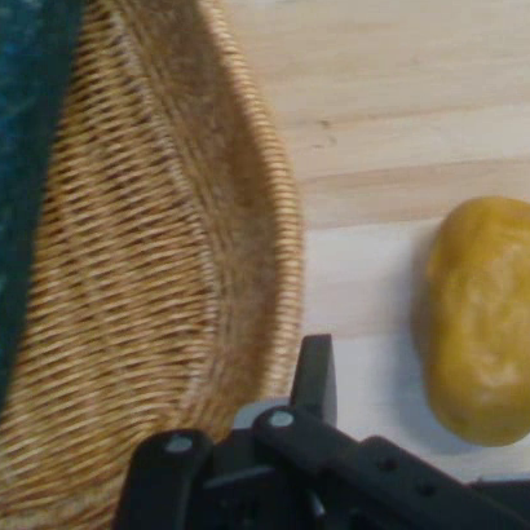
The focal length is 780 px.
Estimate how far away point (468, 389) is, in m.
0.28
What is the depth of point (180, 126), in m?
0.34
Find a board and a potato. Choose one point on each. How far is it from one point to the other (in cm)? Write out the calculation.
Board: pixel (526, 78), depth ≈ 35.0 cm
Potato: pixel (500, 317), depth ≈ 28.2 cm
Offset across the image ≈ 10.1 cm
Depth offset = 35.0 - 28.2 = 6.8 cm
Straight-line distance = √(offset across the image² + depth offset²) = √(10.1² + 6.8²) = 12.2 cm
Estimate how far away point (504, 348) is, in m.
0.28
